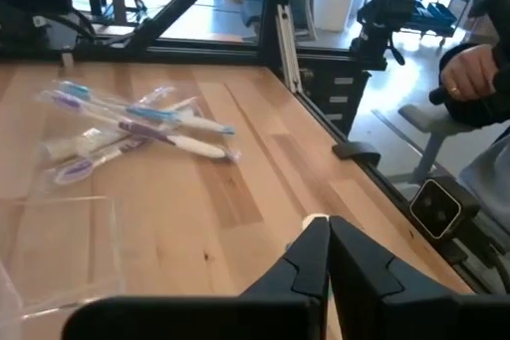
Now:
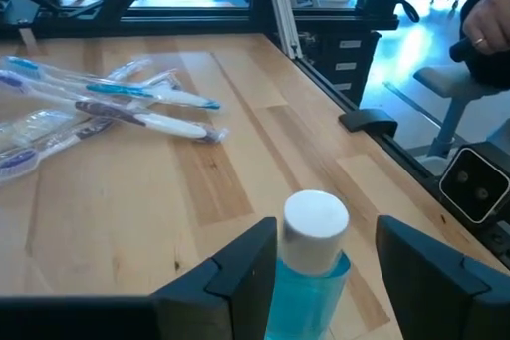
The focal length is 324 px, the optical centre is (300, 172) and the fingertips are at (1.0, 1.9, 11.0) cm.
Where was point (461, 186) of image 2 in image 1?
[427, 209]
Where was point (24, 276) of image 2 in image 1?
[88, 257]
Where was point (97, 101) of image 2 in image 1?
[135, 122]
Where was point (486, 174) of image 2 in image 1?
[444, 201]
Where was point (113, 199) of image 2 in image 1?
[152, 203]
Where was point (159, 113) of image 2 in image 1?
[186, 135]
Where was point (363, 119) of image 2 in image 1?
[351, 150]
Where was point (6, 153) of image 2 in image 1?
[70, 161]
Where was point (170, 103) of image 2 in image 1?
[194, 127]
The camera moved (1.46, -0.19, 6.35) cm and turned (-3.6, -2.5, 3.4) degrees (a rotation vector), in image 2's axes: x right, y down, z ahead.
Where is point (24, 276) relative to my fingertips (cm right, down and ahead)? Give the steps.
In image 1: (88, 257)
Lens distortion: small
Without the rotation = (88, 257) rotated by (3.6, 2.5, -3.4) degrees = (115, 245)
Parallax in x = 115 − 24 = 91 px
Pixels from centre = 115 − 300 = -185 px
Depth = (focal length × move right − pixels from centre × move ahead) / parallax = (324 × 1.46 − (-185) × 6.35) / 91 = (473.04 − (-1174.75)) / 91 = 1647.79 / 91 = 18.1 cm
Right of the camera ≈ -15.7 cm
Down from the camera ≈ 5.9 cm
Offset = (right, down, depth) − fingertips = (-15.7, 5.9, 18.1) − (1.0, 1.9, 11.0) = (-16.7, 4.0, 7.1) cm
Would the fingertips close on that exact spot? no
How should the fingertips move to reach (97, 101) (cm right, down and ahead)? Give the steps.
In image 1: (135, 122)
Lens distortion: small
Without the rotation = (135, 122) rotated by (3.6, 2.5, -3.4) degrees = (148, 112)
Parallax in x = 148 − 97 = 51 px
Pixels from centre = 148 − 300 = -152 px
Depth = (focal length × move right − pixels from centre × move ahead) / parallax = (324 × 1.46 − (-152) × 6.35) / 51 = (473.04 − (-965.2)) / 51 = 1438.24 / 51 = 28.2 cm
Right of the camera ≈ -18.0 cm
Down from the camera ≈ -6.3 cm
Offset = (right, down, depth) − fingertips = (-18.0, -6.3, 28.2) − (1.0, 1.9, 11.0) = (-19.0, -8.2, 17.2) cm
Would the fingertips close on that exact spot? no
